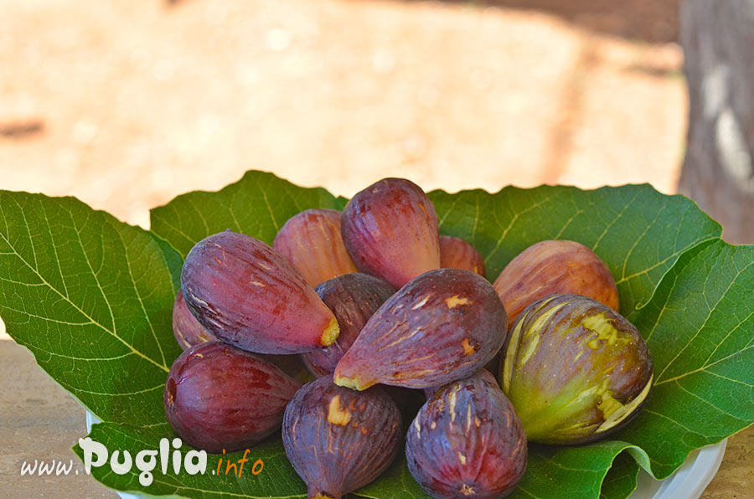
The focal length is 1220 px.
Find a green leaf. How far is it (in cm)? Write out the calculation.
Position in the image: (236, 209)
Endpoints: (152, 226), (343, 199)
Size in pixels = √((343 - 152)² + (226 - 199)²) = 193 px
True size ≈ 8.8 cm
Distance from the camera = focal length · true size / size in pixels = 1220 · 8.8 / 193 = 55.6 cm
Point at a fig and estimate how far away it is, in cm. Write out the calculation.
Position in the image: (428, 334)
Endpoints: (334, 378), (498, 299)
Size in pixels = √((498 - 334)² + (378 - 299)²) = 182 px
True size ≈ 6.4 cm
Distance from the camera = focal length · true size / size in pixels = 1220 · 6.4 / 182 = 42.9 cm
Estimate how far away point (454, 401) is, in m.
0.421
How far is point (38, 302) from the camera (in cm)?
47.6
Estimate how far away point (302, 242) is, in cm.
50.3
